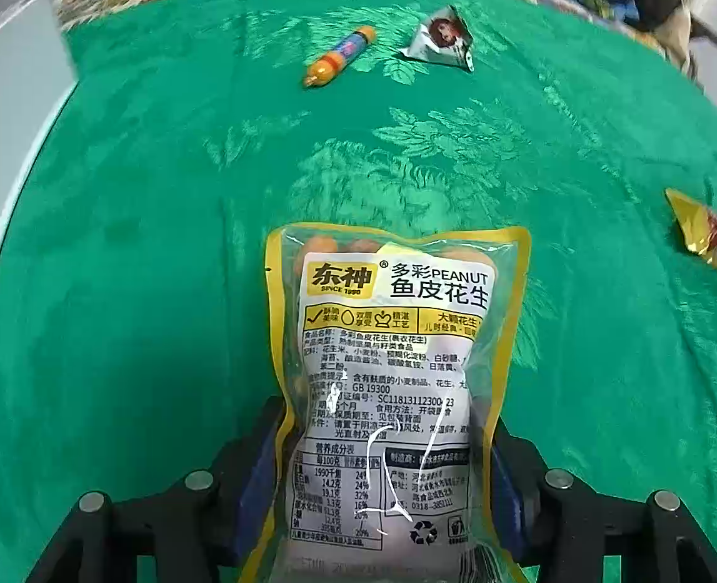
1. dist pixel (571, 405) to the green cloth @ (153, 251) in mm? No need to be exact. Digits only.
188
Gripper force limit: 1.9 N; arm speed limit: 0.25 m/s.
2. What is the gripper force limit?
The gripper force limit is 1.9 N.
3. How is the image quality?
Well lit but slightly soft, with some glare.
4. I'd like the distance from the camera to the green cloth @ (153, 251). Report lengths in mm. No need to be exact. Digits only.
153
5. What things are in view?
A bag of peanuts between two dark gripper fingers, an orange stick-shaped snack, a small silver packet, a gold wrapper and a white object, with a green tablecloth beneath.
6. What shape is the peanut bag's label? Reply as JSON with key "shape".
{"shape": "rectangular"}
